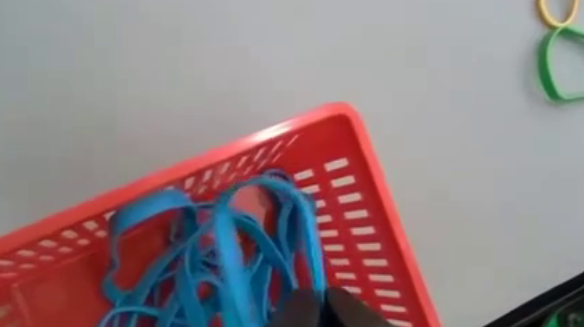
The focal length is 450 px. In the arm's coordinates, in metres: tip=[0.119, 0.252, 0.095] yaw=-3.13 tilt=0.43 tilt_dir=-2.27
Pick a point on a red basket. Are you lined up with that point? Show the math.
Red basket: at (384, 250)
Spot straight below the gripper: (241, 264)
Error right in the picture ≈ 0.047 m
Error up in the picture ≈ 0.008 m
Picture right, in the arm's axes = (cos(yaw), sin(yaw)) = (cos(-3.13), sin(-3.13)) = (-1.000, -0.012)
Picture up, in the arm's axes = (-sin(yaw), cos(yaw)) = (0.012, -1.000)
Move = error right × picture right + error up × picture up = 0.047 × (-1.000, -0.012) + 0.008 × (0.012, -1.000) = (-0.047, -0.009) m
Target = tip + move = (0.119, 0.252) + (-0.047, -0.009) = (0.072, 0.243) m
Length of the move = √((-0.047)² + (-0.009)²) = 0.048 m
Lined up (within 0.02 m)? 0.048 ≥ 0.02, so no
